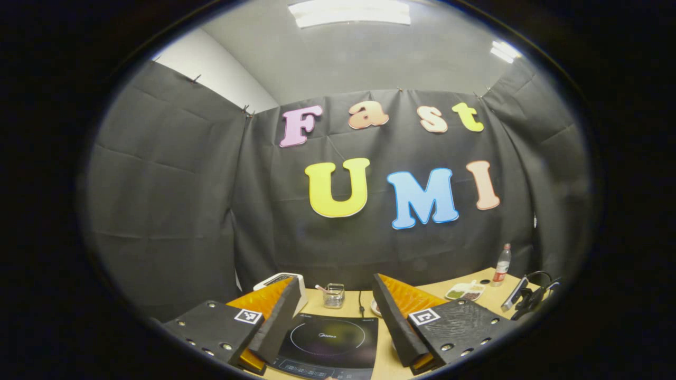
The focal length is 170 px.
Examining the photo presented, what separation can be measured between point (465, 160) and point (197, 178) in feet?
5.048

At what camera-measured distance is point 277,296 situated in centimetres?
10.2

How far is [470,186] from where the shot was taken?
72.4 centimetres

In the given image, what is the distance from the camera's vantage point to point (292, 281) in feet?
0.449

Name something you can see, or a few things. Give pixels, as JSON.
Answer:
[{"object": "cooktop", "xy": [328, 340]}, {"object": "bottle", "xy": [501, 265]}, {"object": "wire basket", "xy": [334, 296]}]

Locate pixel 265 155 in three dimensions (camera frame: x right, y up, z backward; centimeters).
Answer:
(-46.8, 27.2, -99.9)

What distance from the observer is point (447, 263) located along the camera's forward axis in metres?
0.674

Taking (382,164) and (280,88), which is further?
(280,88)

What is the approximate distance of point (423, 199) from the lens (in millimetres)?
768

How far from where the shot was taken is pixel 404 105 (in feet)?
3.058

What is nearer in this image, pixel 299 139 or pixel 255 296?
pixel 255 296

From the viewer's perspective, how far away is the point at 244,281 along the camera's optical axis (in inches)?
31.15

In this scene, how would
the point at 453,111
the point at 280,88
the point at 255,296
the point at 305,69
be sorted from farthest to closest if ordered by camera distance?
the point at 280,88 > the point at 305,69 > the point at 453,111 > the point at 255,296

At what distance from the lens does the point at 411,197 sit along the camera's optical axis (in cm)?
78.3

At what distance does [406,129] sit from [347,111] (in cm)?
40.6

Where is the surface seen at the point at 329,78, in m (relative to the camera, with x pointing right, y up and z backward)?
(-0.122, 1.982, -2.014)

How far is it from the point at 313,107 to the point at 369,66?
1646 mm

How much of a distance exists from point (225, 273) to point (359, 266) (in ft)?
2.414
